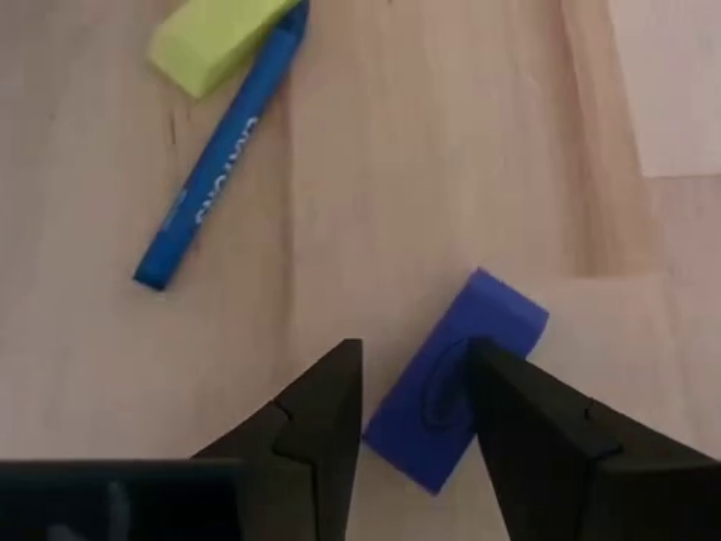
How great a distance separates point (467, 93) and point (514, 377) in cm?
7.7

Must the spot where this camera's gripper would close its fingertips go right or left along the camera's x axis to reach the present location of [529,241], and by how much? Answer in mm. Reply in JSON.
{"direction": "right", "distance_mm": 26}

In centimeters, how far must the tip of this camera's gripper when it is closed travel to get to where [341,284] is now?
2.6

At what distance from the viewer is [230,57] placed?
0.13 m

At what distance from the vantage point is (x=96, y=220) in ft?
0.40

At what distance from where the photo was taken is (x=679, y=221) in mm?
115

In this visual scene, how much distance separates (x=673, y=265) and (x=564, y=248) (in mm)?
27

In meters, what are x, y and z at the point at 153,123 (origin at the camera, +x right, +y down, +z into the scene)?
(-0.053, -0.037, 0.126)

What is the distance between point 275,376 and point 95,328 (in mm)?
44

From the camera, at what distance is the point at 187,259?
11.9cm

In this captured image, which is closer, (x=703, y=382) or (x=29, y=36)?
(x=703, y=382)

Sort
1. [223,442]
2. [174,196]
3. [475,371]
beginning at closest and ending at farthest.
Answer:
1. [223,442]
2. [475,371]
3. [174,196]

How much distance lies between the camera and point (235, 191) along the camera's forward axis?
0.12m

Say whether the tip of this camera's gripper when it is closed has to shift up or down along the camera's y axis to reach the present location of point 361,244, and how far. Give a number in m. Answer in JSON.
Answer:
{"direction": "up", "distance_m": 0.026}

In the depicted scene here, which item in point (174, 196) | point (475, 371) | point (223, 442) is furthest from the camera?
point (174, 196)

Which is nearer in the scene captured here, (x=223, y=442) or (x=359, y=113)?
(x=223, y=442)

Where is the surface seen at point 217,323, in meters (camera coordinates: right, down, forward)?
(-0.033, 0.013, 0.115)

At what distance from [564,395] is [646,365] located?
46 mm

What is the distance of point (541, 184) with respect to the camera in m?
0.12

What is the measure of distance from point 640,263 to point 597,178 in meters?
0.02

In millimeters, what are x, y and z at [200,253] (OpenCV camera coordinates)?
(-39, -4, 119)

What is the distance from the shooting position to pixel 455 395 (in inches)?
4.05

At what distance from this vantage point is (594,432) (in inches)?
2.51

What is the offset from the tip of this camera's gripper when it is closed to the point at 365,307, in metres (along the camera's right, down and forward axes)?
(-0.014, -0.011, 0.006)

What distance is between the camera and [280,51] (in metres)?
0.13

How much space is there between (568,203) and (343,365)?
2.76 inches
